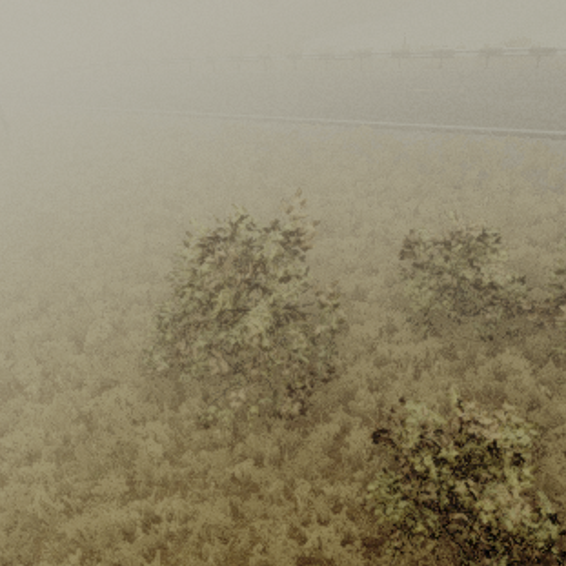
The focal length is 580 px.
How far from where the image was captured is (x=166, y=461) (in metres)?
8.89

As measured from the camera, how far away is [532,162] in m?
17.9

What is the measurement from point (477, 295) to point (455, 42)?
30.1 metres

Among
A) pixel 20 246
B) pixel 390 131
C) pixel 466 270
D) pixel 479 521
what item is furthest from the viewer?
pixel 390 131

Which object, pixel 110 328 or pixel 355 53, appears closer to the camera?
pixel 110 328

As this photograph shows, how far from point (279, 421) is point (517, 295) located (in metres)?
4.62

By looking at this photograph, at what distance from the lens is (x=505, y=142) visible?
20.1 meters

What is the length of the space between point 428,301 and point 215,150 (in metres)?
14.8

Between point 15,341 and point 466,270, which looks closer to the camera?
point 466,270

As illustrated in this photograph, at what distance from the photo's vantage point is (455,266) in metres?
10.3

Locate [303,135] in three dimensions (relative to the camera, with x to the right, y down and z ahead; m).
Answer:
(0.56, -5.43, 23.67)

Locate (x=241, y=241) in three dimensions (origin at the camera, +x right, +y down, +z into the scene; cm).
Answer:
(-75, -63, 981)

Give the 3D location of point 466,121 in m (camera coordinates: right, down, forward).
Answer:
(5.97, -5.23, 21.82)

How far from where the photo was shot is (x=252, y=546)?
780cm

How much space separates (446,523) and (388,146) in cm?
1412

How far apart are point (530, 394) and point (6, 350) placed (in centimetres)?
1060

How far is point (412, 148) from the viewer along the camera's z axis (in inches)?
794

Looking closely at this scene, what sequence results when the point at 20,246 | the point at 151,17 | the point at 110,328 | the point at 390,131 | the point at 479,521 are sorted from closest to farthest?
the point at 479,521 < the point at 110,328 < the point at 20,246 < the point at 390,131 < the point at 151,17

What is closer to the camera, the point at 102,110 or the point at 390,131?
the point at 390,131

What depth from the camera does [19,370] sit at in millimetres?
11613

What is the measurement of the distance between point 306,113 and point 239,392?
18.0 m
